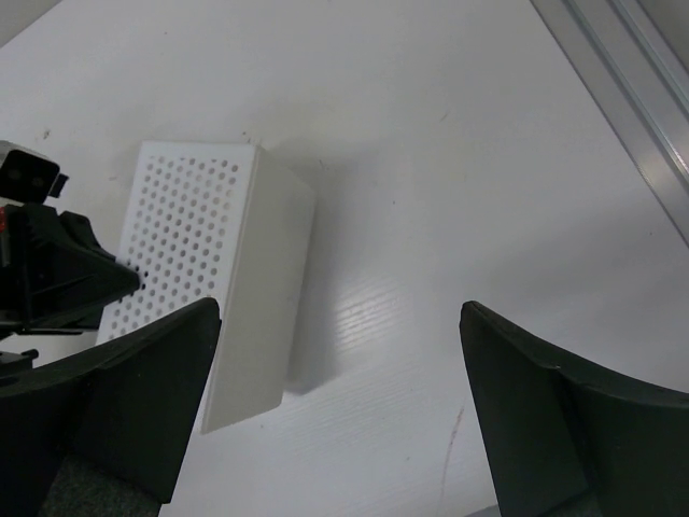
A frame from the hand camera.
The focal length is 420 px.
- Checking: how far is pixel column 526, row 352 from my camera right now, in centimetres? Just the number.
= 10
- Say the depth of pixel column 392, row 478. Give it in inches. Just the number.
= 15
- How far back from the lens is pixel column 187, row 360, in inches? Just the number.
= 5
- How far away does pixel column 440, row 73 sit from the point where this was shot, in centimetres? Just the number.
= 39
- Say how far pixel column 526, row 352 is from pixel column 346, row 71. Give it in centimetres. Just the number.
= 38
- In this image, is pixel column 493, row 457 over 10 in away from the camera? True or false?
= false
